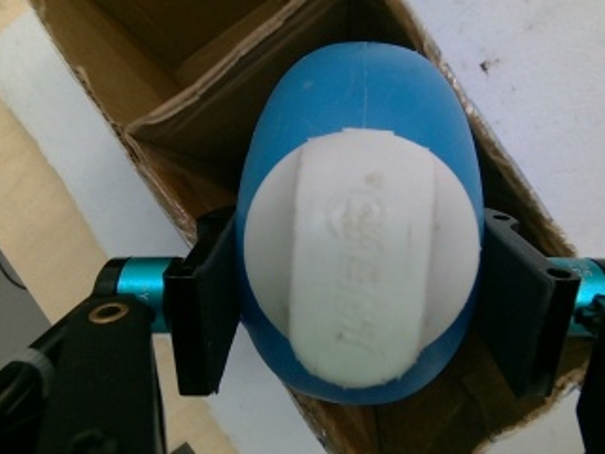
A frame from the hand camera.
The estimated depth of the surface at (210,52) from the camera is 30 centimeters.
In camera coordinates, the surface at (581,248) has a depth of 27 centimeters.
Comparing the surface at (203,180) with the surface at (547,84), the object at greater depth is the surface at (547,84).
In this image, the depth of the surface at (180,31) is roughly 27 centimeters.
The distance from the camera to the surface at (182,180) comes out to 15 centimeters.
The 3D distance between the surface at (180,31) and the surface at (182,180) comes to 16 centimeters.
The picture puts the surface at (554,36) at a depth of 27 centimeters.
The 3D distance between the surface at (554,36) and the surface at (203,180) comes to 26 centimeters.
